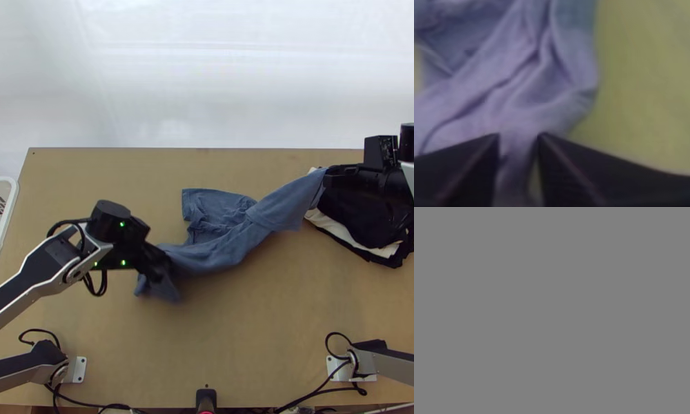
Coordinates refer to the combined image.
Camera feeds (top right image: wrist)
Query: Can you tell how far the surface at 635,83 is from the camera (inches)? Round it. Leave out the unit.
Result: 15
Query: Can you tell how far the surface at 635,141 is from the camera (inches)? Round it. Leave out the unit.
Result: 14
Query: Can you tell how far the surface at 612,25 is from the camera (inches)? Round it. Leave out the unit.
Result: 16
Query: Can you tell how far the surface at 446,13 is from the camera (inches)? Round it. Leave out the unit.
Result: 11
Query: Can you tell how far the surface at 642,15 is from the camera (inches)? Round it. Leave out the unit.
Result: 17
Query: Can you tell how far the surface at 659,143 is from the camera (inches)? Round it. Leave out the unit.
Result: 14
